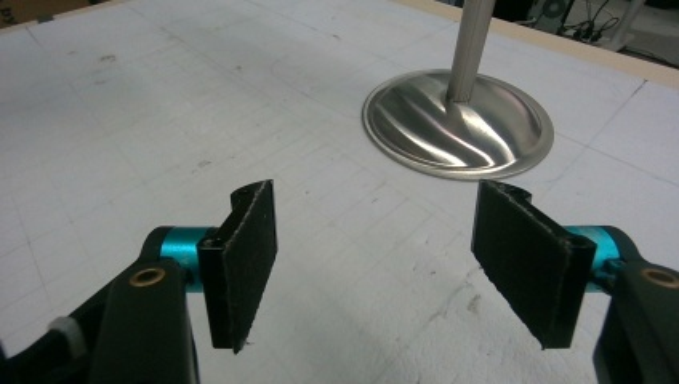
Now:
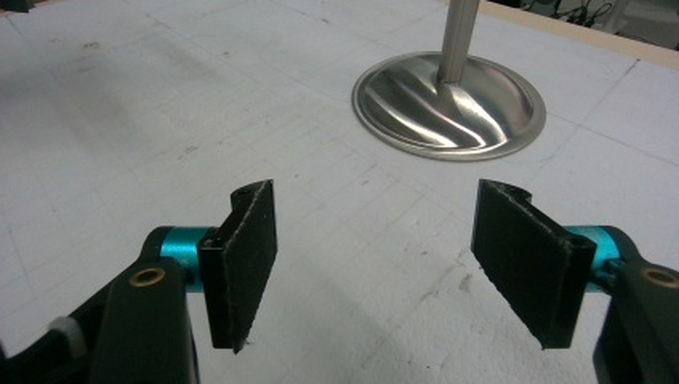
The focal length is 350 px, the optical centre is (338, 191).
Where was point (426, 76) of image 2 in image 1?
[435, 94]
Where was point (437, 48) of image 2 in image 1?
[447, 66]
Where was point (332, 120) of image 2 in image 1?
[342, 137]
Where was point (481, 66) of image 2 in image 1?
[489, 85]
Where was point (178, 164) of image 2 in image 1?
[191, 178]
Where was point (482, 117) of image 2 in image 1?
[491, 137]
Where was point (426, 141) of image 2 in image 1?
[436, 160]
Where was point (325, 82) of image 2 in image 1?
[336, 98]
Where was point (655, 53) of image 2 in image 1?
[663, 74]
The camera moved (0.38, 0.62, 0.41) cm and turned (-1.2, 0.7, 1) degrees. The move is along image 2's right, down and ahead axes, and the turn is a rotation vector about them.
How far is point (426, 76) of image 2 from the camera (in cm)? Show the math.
Match in image 1: (435, 94)
Lens distortion: small
Without the rotation = (435, 94) rotated by (1.2, -0.7, -1) degrees = (429, 85)
Disparity in y = 85 - 76 = 9 px, too small to triangulate
Depth ~ 29.0 cm
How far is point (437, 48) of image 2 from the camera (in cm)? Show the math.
Match in image 1: (447, 66)
Lens distortion: small
Without the rotation = (447, 66) rotated by (1.2, -0.7, -1) degrees = (441, 56)
Disparity in y = 56 - 48 = 8 px, too small to triangulate
Depth ~ 33.3 cm
